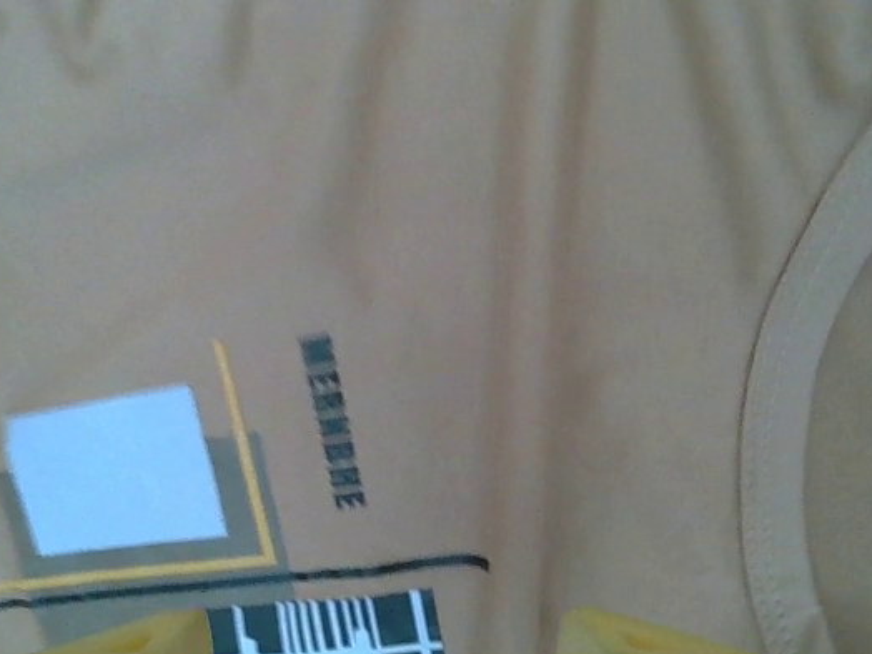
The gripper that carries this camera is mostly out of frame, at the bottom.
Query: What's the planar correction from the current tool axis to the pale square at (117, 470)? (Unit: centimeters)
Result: 7.4cm to the left, then 2.5cm down
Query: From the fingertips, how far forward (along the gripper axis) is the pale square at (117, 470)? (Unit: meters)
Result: 0.084m
